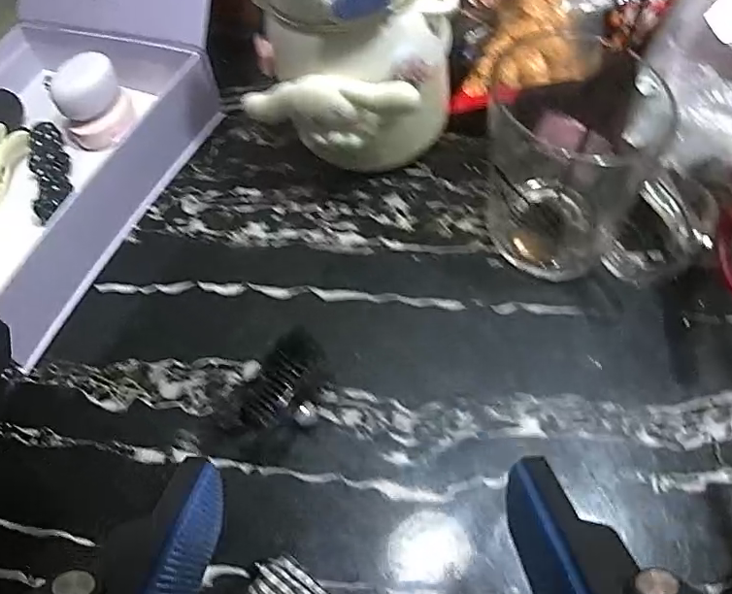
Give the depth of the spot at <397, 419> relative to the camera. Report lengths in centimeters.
29.3 cm

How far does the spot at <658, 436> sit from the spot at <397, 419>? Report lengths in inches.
5.4 in

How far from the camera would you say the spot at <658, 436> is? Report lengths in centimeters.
27.5 cm

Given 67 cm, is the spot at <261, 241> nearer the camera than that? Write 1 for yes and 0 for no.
1

